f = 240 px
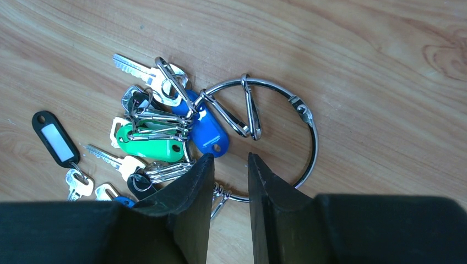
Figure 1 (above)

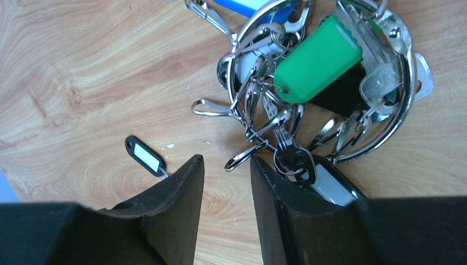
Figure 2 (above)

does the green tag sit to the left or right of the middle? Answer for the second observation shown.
right
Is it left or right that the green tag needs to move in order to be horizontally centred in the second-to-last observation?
right
